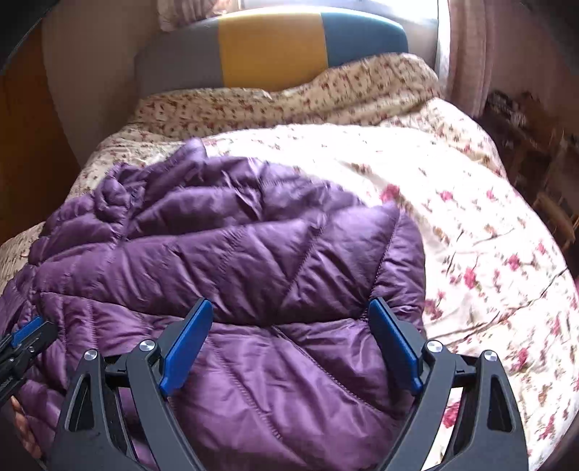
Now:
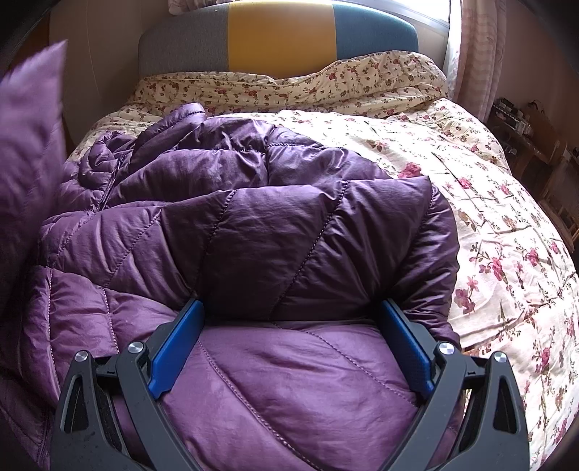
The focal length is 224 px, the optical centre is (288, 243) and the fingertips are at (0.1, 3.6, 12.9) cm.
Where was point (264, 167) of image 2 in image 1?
[260, 205]
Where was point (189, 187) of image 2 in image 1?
[198, 222]
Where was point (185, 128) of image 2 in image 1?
[189, 166]
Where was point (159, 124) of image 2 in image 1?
[165, 162]
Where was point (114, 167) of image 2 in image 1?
[128, 202]
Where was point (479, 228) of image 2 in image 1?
[454, 241]
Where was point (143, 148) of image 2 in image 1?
[154, 186]
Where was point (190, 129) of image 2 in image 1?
[194, 167]
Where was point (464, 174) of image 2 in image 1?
[446, 186]
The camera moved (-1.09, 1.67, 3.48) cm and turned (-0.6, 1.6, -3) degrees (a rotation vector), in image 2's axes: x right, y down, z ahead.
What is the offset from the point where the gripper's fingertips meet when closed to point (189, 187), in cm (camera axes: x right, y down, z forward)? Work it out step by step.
Match in image 1: (198, 222)
Lens distortion: too large to triangulate
Estimated depth ≈ 13.6 cm
Right of the camera ≈ -6.6 cm
Down from the camera ≈ -3.8 cm
From the fingertips = (right, down, depth) - fingertips = (-6.6, -3.8, 13.6) - (0.1, 3.6, 12.9) = (-6.7, -7.4, 0.7) cm
Would closing now pinch that exact spot? no
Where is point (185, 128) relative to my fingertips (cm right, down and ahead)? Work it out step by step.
Match in image 1: (189, 166)
Lens distortion: too large to triangulate
Estimated depth ≈ 16.7 cm
Right of the camera ≈ -9.4 cm
Down from the camera ≈ -10.4 cm
From the fingertips = (right, down, depth) - fingertips = (-9.4, -10.4, 16.7) - (0.1, 3.6, 12.9) = (-9.5, -14.0, 3.8) cm
Would closing now pinch that exact spot? no
